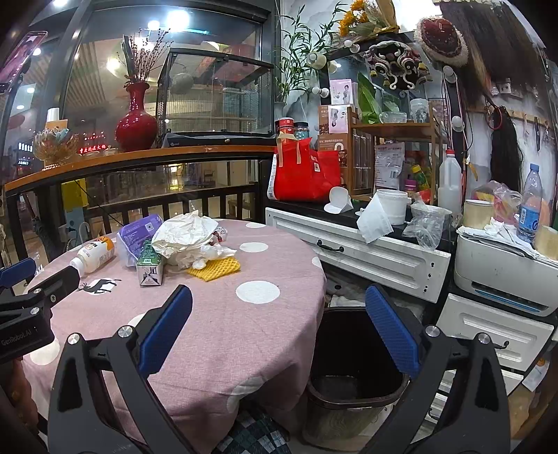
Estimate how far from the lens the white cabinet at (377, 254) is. Depth: 58.2 centimetres.
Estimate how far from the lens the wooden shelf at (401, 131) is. Depth: 65.8 centimetres.
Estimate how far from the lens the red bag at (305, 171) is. Depth: 81.5 centimetres.
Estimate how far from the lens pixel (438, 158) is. Depth: 65.0 centimetres.
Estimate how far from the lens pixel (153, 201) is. Depth: 118.8 centimetres.
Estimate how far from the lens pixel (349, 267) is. Depth: 66.9 centimetres.
